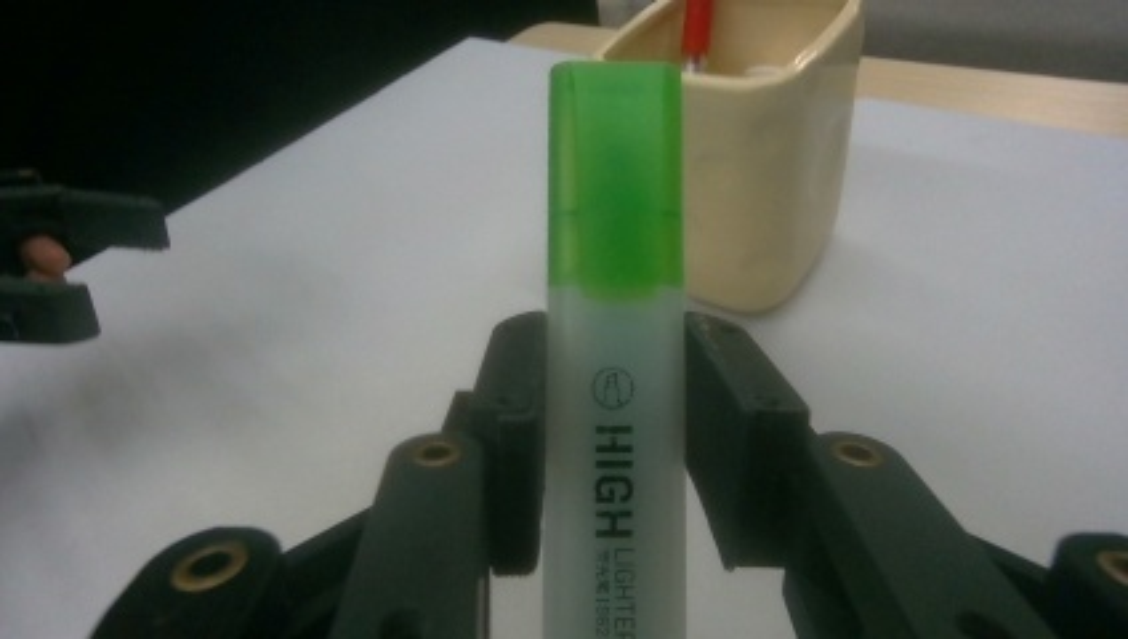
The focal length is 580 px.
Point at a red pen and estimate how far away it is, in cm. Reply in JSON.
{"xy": [698, 46], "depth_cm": 24.3}
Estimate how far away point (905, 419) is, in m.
0.212
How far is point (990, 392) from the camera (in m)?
0.211
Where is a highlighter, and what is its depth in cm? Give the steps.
Location: (615, 299)
Endpoints: (549, 350), (682, 350)
Apparent size = 682 - 549 = 133 px
Real size ~ 1.9 cm
Distance from the camera = focal length * real size / apparent size = 580 * 1.9 / 133 = 8.3 cm
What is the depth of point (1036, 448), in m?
0.194
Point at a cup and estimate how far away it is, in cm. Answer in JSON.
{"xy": [770, 99], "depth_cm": 18.2}
